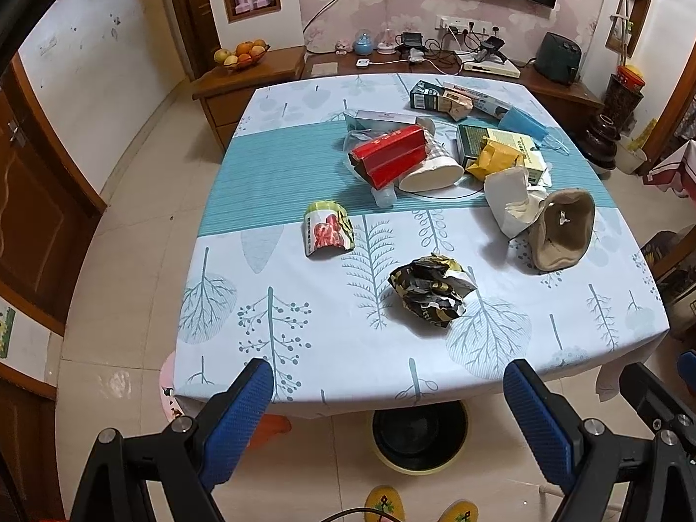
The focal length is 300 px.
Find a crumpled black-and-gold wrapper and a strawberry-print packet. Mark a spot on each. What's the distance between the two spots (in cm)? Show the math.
Crumpled black-and-gold wrapper: at (431, 290), depth ≈ 27.7 cm
Strawberry-print packet: at (327, 230), depth ≈ 32.4 cm
Offset in the image plane ≈ 12.3 cm
Depth offset = 32.4 - 27.7 = 4.7 cm
Distance = sqrt(offset in the image plane^2 + depth offset^2) = sqrt(12.3^2 + 4.7^2) = 13.2 cm
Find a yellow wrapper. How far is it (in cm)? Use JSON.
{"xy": [496, 159], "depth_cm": 36.5}
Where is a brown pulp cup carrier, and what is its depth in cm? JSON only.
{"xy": [562, 230], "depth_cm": 34.0}
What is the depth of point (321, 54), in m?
1.318
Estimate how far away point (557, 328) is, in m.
0.298
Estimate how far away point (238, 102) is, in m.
1.066
